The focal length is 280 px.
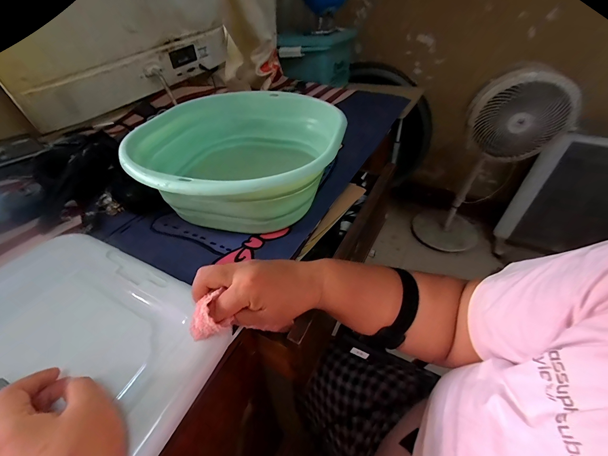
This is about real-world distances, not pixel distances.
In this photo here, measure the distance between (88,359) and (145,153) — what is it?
0.30 metres

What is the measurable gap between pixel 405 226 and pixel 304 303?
1.34 m

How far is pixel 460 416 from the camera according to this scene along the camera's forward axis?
10.21 inches

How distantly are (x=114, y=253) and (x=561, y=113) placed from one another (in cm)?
130.0

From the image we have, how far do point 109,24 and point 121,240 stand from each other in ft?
1.58

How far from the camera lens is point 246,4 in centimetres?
72.6

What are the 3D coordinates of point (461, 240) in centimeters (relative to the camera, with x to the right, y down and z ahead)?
(79.8, 6.4, 141.7)

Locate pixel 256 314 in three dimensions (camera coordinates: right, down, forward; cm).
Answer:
(-5.0, 9.2, 29.9)

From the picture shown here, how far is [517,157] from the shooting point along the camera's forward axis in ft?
3.33

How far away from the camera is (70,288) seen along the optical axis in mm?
351

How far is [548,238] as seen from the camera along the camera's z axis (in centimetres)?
142.3

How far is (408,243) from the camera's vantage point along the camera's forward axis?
1.45m

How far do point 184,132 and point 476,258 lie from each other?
140.4 cm

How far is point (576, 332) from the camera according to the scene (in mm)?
204

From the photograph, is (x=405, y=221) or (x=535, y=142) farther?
(x=405, y=221)

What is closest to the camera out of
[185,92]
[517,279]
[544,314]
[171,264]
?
[544,314]

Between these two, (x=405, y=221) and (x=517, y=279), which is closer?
(x=517, y=279)

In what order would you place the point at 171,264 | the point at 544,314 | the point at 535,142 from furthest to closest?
1. the point at 535,142
2. the point at 171,264
3. the point at 544,314

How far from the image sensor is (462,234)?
1.44 metres

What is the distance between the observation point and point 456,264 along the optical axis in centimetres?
139.4

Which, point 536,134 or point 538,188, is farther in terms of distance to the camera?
point 538,188

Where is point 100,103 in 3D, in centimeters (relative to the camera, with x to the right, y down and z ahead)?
(-45.8, -28.0, 63.0)

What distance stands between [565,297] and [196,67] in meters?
0.86
